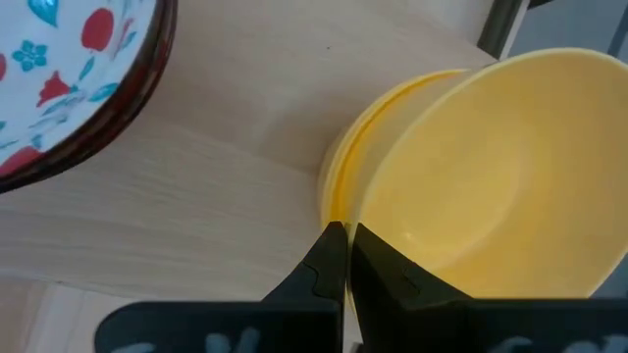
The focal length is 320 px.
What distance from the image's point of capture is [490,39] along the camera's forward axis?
35.6 centimetres

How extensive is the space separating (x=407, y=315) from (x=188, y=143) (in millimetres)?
135

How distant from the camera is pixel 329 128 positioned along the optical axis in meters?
0.177

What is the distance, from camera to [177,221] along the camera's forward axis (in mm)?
160

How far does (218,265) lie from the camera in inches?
6.71

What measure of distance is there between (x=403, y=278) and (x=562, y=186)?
4.73 inches

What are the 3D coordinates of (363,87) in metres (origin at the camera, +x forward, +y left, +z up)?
(0.179, -0.028, 0.051)

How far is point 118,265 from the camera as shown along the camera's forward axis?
0.156 meters

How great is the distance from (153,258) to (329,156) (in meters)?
0.105

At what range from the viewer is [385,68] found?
18.1 cm

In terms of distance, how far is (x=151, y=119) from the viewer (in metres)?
0.149

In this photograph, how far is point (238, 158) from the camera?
0.164 m

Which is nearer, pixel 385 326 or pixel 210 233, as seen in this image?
pixel 385 326

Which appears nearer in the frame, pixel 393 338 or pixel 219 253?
pixel 393 338

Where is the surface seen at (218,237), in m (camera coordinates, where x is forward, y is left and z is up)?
(0.168, 0.051, -0.032)

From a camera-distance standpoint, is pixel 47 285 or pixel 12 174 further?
pixel 47 285

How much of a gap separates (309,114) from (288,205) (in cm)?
5.1

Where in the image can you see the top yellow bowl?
(510, 176)
